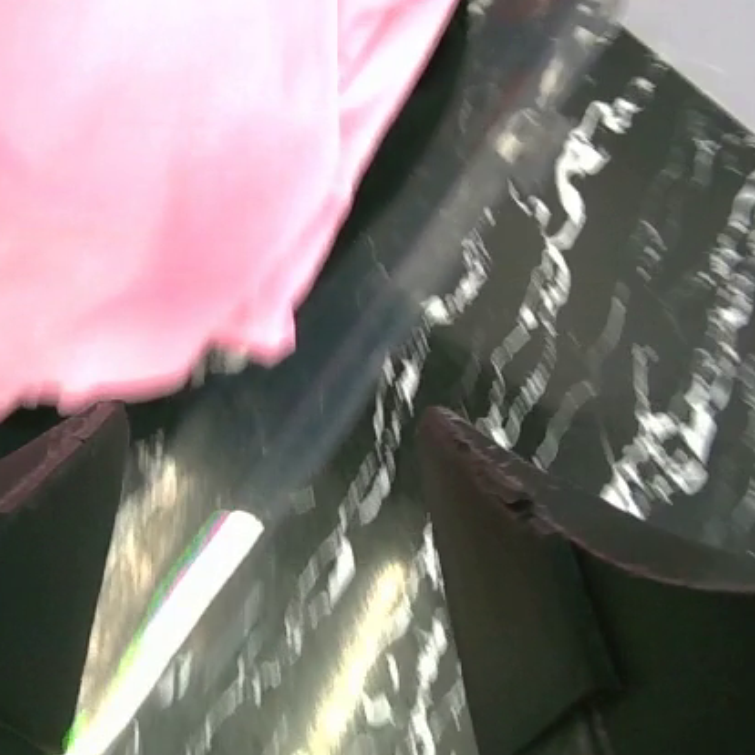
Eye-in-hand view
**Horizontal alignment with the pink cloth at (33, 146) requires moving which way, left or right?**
left

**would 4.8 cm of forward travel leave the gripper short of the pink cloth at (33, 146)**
Yes.

